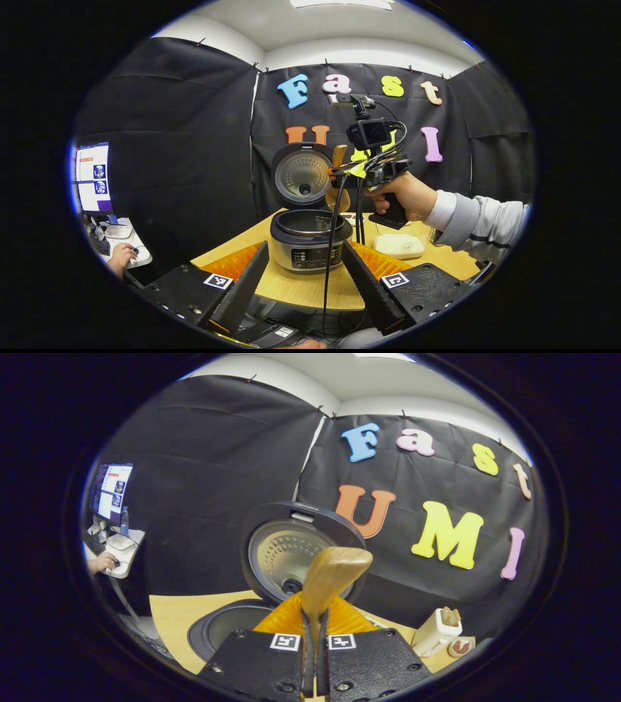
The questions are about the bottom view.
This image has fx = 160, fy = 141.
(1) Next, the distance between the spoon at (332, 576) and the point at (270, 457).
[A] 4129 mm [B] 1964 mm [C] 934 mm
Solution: C
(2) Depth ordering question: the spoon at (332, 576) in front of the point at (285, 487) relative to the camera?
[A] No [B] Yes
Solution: B
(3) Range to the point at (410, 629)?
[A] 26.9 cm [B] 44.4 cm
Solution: B
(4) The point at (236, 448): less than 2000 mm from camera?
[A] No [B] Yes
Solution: B
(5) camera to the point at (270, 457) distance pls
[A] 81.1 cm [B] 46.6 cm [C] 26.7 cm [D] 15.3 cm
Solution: A
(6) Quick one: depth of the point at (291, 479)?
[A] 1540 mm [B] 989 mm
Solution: B
